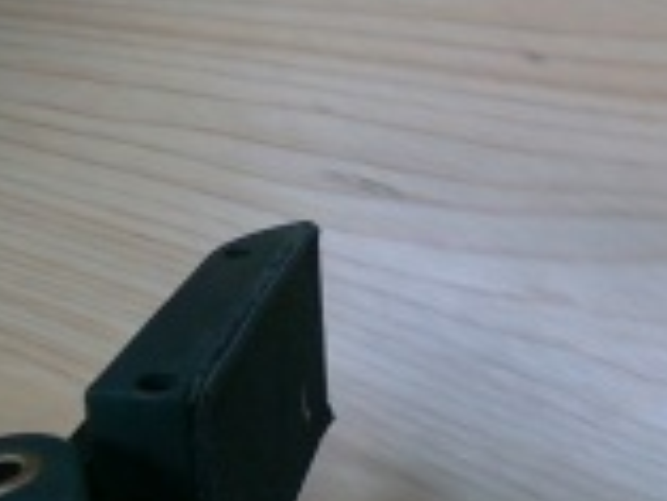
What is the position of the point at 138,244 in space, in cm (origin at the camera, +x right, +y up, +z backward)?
(-2.9, 0.1, -15.1)

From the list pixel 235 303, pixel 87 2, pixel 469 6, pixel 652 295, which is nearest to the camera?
pixel 235 303

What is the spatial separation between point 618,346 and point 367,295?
0.121ft

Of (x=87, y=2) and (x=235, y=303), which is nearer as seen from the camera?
(x=235, y=303)

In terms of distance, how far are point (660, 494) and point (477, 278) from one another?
0.040m

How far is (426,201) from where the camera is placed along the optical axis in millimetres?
141

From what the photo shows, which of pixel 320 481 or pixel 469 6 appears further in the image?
pixel 469 6

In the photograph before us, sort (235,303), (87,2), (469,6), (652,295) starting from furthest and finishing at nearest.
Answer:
(87,2), (469,6), (652,295), (235,303)

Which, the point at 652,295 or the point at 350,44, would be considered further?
the point at 350,44

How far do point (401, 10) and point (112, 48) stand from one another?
0.171ft

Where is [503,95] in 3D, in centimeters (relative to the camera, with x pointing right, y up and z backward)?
(2.8, 2.5, -14.7)

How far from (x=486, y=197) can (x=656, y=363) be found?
0.036 metres

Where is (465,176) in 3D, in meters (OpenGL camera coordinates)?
(0.020, 0.011, -0.141)

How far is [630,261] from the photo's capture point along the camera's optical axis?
0.127 m

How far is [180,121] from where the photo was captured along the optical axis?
161 mm

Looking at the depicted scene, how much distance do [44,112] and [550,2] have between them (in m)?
0.089

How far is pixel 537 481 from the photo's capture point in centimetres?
11.6

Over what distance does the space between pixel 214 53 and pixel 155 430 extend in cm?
10.9

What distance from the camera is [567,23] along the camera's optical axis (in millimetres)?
151

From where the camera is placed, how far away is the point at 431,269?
135mm

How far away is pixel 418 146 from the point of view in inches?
5.76

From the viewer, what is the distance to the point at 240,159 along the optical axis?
0.506 ft

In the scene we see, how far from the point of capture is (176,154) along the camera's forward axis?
6.21 inches
